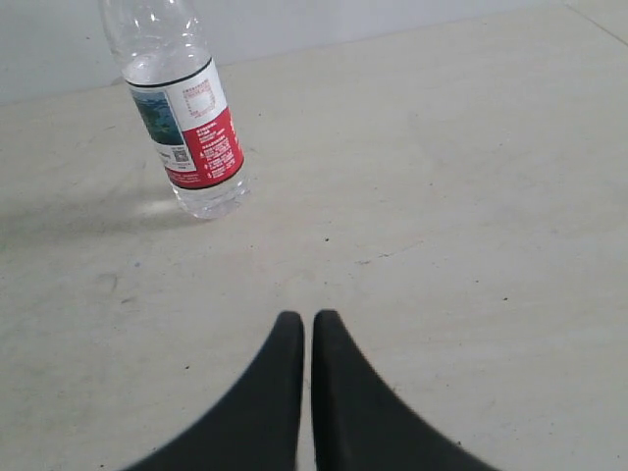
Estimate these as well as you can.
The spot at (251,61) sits 63.7cm from the camera.
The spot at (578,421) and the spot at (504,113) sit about 29.3cm from each other.
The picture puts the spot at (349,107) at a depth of 50.5cm.
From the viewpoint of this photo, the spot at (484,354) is 27.2cm away.
